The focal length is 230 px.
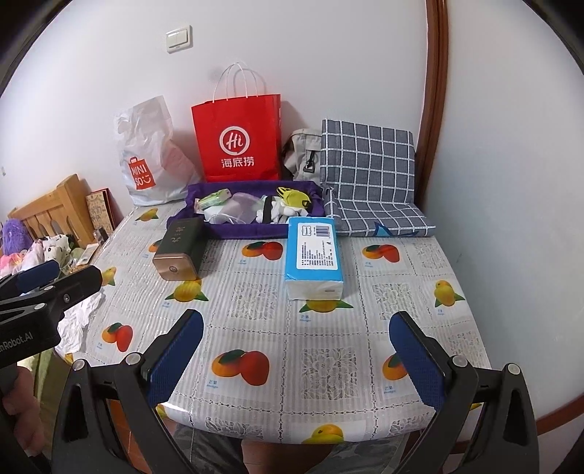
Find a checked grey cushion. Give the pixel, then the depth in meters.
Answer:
(369, 190), 0.560 meters

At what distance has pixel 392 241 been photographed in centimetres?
48.1

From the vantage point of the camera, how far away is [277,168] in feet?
2.01

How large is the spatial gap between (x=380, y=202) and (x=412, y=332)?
541 mm

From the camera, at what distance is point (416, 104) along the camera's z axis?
560 millimetres

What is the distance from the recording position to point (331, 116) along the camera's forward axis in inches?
24.21

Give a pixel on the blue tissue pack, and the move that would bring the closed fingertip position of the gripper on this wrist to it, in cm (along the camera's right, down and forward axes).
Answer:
[314, 252], offset (2.9, -2.9, 24.1)

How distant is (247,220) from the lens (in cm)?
51.2

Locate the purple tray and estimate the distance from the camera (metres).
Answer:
(233,231), 0.469 metres

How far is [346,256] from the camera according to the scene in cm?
44.3

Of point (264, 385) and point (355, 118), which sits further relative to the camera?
point (355, 118)

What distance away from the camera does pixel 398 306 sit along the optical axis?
1.160 feet

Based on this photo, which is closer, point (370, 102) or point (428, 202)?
point (370, 102)

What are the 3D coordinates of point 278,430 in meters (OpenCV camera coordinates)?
(-0.024, 0.232, 0.217)

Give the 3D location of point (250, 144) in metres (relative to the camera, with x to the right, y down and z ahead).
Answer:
(-0.126, -0.280, 0.556)

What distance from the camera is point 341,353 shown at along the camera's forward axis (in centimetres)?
29.9

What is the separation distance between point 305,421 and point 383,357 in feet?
0.48

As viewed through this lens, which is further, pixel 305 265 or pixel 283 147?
pixel 283 147

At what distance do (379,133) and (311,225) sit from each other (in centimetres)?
34.5
